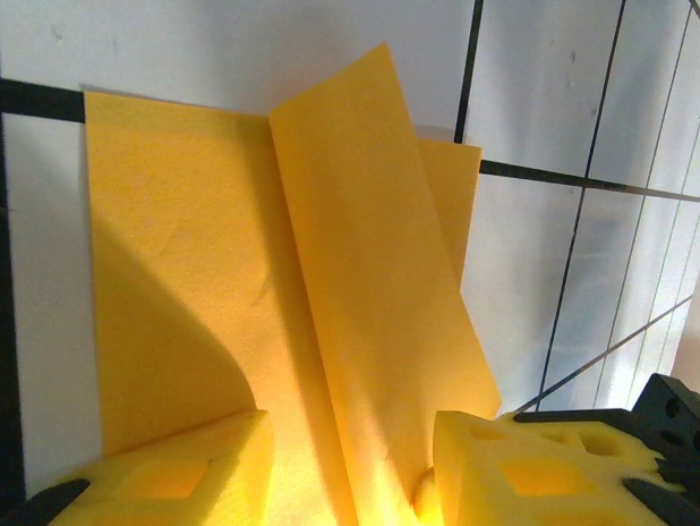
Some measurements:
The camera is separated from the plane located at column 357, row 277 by 88mm.
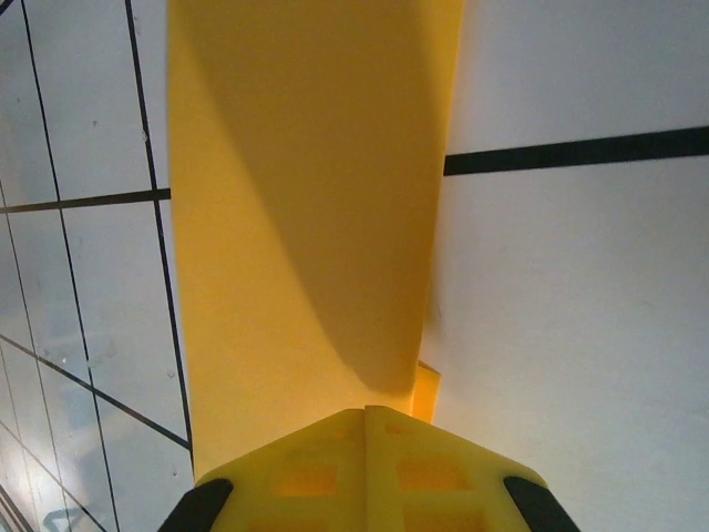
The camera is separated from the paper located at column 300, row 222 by 103mm.
